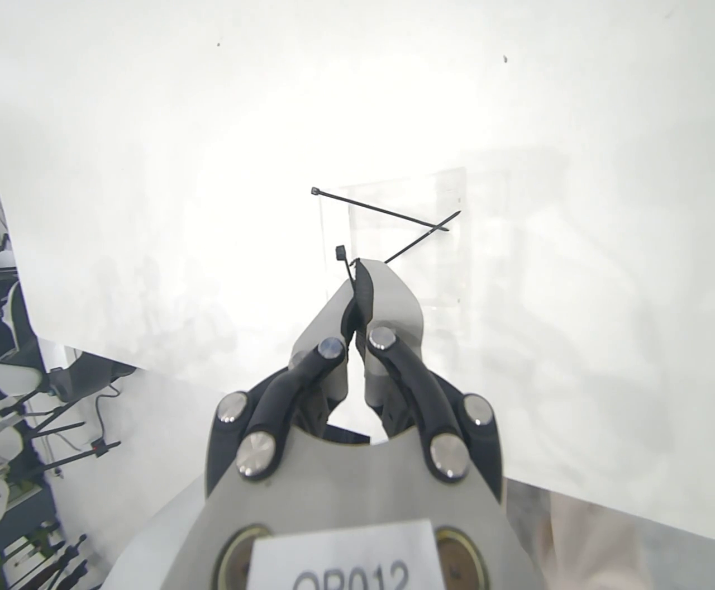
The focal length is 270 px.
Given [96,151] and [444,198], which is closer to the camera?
[444,198]

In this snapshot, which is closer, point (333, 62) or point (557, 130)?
point (557, 130)

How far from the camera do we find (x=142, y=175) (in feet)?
0.967

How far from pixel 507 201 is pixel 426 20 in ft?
0.431

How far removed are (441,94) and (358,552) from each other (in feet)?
0.743

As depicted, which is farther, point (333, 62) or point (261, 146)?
point (261, 146)

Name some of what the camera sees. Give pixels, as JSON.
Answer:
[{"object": "black zip tie", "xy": [341, 255]}, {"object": "clear plastic sheet", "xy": [441, 270]}]

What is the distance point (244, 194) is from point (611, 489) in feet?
1.210

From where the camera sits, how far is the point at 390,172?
190 mm

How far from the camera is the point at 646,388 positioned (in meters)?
0.151

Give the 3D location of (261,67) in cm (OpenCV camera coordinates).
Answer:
(-8.6, -18.5, 21.6)

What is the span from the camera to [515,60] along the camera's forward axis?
0.152 metres

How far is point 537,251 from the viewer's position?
0.162m

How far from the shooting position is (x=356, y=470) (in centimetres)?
6.6

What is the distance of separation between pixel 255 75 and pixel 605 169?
271 millimetres

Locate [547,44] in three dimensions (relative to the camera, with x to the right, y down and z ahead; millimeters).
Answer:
(108, -137, 145)

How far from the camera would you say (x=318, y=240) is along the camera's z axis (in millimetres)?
222

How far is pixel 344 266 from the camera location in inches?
8.48
